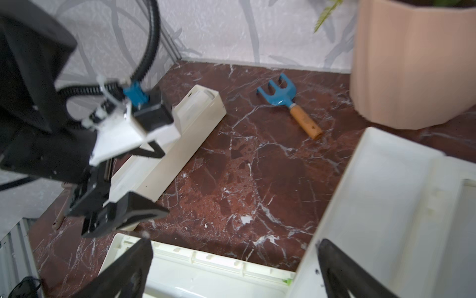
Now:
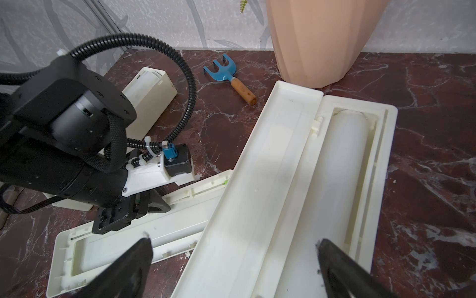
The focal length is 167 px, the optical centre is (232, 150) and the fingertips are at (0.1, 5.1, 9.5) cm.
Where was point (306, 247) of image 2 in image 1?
out of view
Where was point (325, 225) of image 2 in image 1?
out of view
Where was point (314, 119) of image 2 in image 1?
[429, 192]
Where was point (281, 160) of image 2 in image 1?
[377, 245]
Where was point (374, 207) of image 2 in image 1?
out of view
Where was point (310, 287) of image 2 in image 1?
out of view
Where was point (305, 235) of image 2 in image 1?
out of view
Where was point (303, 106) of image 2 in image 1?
[406, 166]
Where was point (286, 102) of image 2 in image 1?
[380, 157]
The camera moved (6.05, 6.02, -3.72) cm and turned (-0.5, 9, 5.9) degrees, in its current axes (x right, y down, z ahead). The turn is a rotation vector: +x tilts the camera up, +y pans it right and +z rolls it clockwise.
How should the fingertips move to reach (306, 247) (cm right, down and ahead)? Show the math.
In image 1: out of view, so can't triangulate
Depth ≈ 18.7 cm
Right of the camera ≈ 8.3 cm
Down from the camera ≈ 10.2 cm
From the fingertips = (right, down, depth) - fingertips = (8.3, 10.2, 18.7) - (0.1, 5.1, 9.5) = (8.2, 5.1, 9.2) cm
Between the fingers? no
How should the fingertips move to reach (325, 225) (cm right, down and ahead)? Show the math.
In image 1: out of view, so can't triangulate
Depth ≈ 19.4 cm
Right of the camera ≈ 10.9 cm
Down from the camera ≈ 8.2 cm
From the fingertips = (right, down, depth) - fingertips = (10.9, 8.2, 19.4) - (0.1, 5.1, 9.5) = (10.8, 3.1, 9.9) cm
Between the fingers? no
